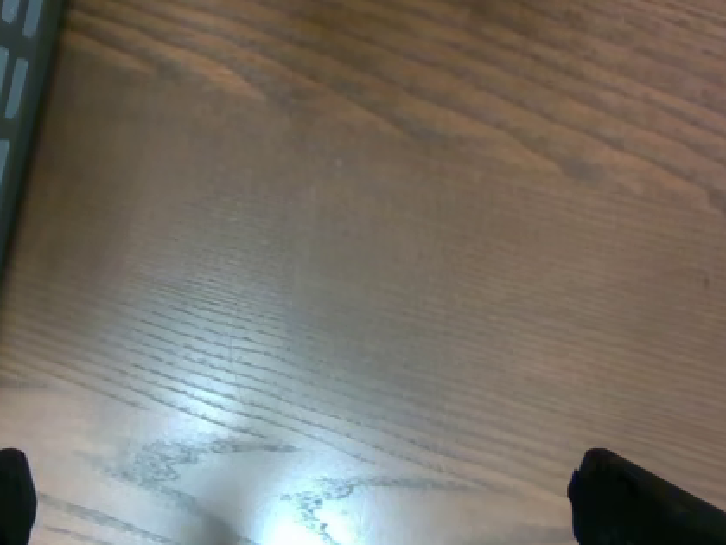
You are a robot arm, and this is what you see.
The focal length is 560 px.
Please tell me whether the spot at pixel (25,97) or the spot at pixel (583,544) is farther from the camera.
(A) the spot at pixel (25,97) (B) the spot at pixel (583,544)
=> A
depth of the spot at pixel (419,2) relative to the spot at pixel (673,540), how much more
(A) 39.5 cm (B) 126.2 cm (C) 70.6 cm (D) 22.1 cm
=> D
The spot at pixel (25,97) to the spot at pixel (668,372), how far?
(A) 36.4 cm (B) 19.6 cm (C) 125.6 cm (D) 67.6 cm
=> A
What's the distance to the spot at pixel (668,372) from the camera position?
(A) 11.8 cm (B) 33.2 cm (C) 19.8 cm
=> B
